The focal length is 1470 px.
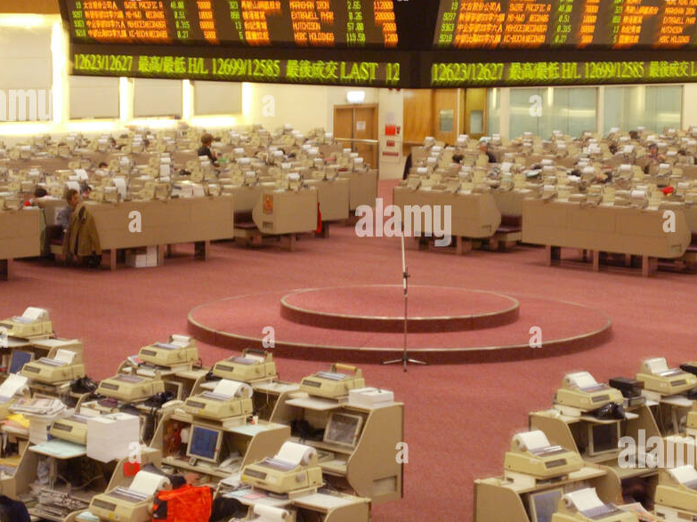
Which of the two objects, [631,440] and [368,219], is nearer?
[631,440]

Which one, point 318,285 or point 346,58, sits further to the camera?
point 318,285

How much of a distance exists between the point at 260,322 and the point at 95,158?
42.6 feet

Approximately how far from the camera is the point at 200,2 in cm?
1089

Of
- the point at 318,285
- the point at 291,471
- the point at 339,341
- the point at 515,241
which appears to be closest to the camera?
the point at 291,471

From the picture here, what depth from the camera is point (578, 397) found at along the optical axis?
32.5 ft

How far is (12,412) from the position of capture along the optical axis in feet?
32.6

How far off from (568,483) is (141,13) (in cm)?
529

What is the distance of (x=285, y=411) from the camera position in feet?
33.8

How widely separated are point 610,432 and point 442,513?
4.14ft

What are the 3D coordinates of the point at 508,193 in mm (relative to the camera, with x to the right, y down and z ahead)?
(2459, -1038, 22457)

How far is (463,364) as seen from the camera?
14.7 m

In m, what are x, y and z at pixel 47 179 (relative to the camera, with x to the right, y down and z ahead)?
(-4.75, -1.29, 23.38)

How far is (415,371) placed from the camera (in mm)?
14405

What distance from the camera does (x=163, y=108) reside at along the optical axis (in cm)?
3696

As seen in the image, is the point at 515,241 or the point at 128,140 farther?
the point at 128,140

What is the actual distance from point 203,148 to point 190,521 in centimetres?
2083

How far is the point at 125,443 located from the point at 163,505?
1.51m

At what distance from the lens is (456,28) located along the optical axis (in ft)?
31.7

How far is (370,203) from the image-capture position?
25552mm

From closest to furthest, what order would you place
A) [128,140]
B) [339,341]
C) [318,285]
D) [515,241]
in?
1. [339,341]
2. [318,285]
3. [515,241]
4. [128,140]

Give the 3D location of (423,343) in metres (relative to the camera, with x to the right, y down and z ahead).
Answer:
(0.77, 0.86, 15.18)

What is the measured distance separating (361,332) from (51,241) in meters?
6.47
